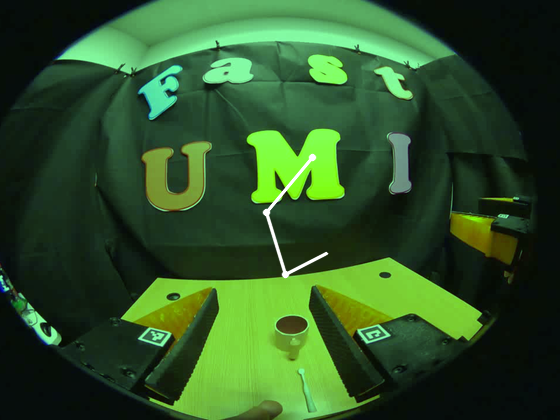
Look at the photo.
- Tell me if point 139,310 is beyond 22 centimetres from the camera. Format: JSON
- {"value": true}
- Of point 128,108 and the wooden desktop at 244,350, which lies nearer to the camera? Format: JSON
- {"value": "wooden desktop at 244,350"}
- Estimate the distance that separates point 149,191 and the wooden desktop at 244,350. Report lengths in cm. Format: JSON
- {"value_cm": 67.0}
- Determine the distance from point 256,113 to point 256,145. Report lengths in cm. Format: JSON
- {"value_cm": 15.3}
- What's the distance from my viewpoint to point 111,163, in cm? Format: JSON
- {"value_cm": 48.6}
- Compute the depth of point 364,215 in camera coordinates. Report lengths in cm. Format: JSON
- {"value_cm": 69.4}
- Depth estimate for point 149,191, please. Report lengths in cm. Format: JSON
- {"value_cm": 57.5}
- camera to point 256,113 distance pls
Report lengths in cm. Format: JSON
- {"value_cm": 61.3}
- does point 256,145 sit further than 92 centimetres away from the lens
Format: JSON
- {"value": false}
